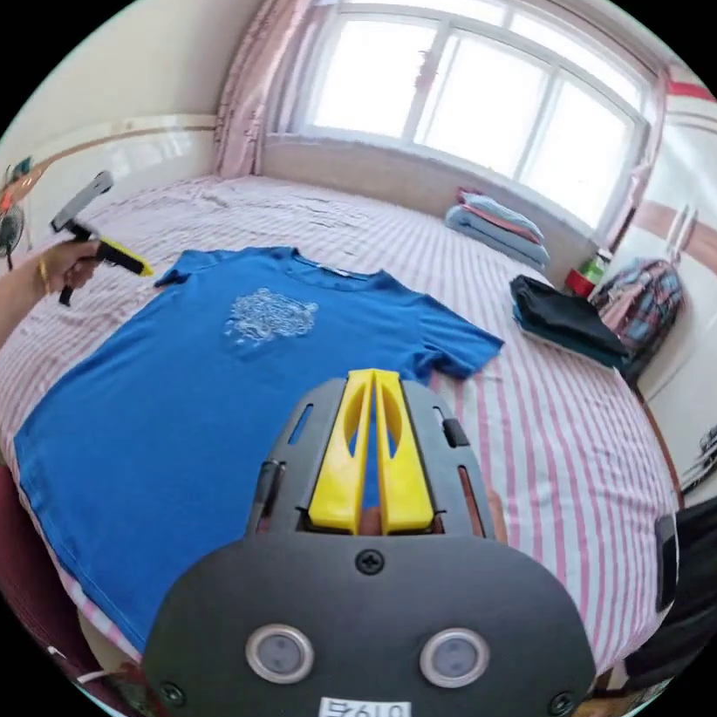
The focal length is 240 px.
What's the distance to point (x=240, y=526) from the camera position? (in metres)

~0.203 m

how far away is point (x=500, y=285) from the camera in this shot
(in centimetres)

~91.1 cm

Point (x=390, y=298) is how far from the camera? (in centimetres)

~60.4 cm

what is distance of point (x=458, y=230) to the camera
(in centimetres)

~153.1 cm

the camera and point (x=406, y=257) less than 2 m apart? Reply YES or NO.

YES

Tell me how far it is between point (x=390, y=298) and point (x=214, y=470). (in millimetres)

~523 mm

